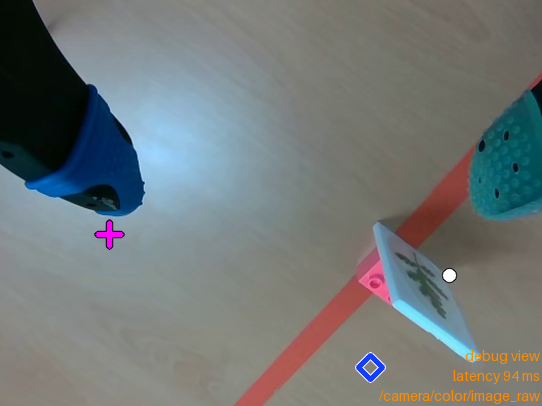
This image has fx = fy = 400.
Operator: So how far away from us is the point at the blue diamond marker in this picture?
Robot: 32.0 centimeters
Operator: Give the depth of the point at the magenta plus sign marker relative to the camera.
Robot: 30.8 centimeters
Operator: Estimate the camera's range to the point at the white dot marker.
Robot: 28.2 centimeters
